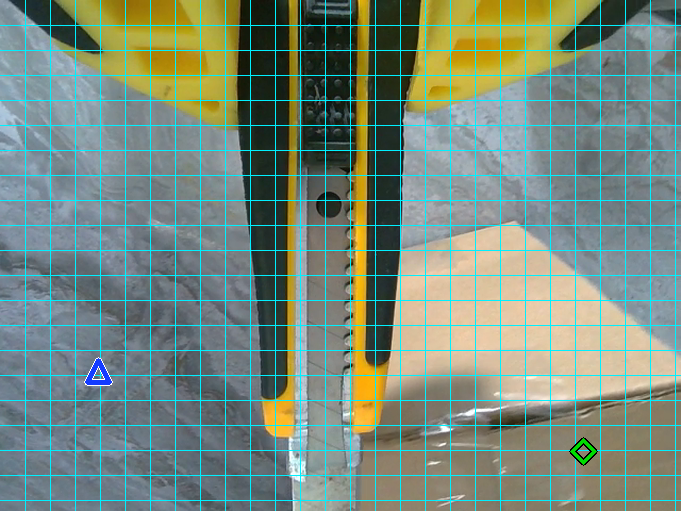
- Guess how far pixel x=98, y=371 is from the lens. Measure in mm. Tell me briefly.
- Maybe 353 mm.
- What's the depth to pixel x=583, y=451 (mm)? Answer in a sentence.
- The depth is 131 mm.
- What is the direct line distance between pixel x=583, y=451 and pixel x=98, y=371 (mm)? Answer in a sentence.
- It comes to 362 mm.
